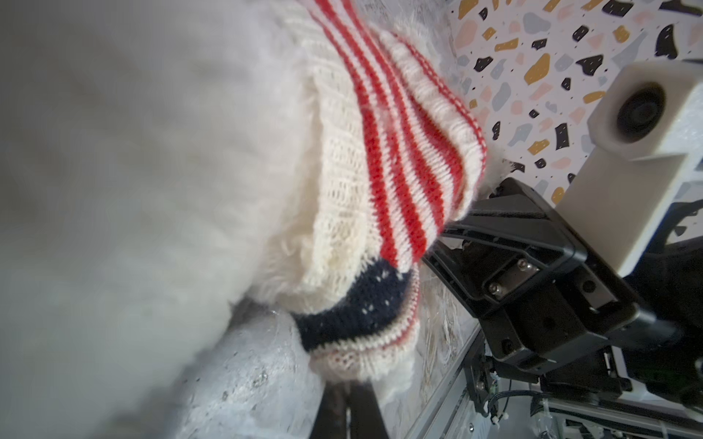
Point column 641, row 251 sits 12.1 cm from the camera.
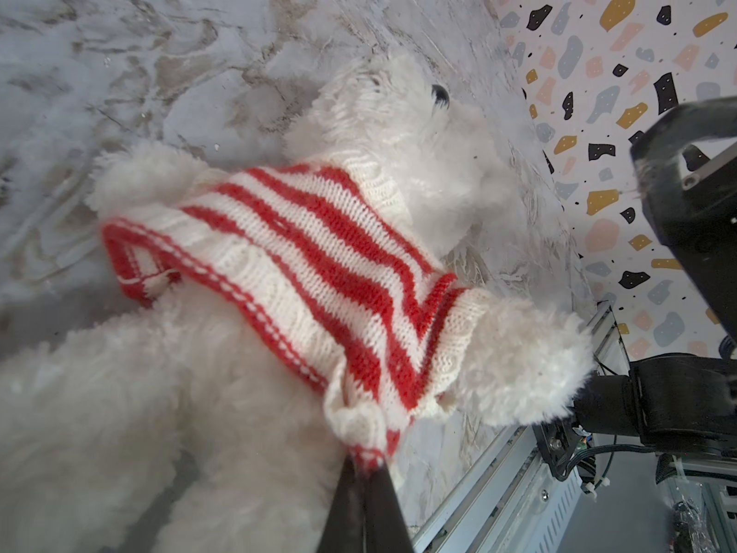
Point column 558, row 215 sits 55.7 cm from the camera.
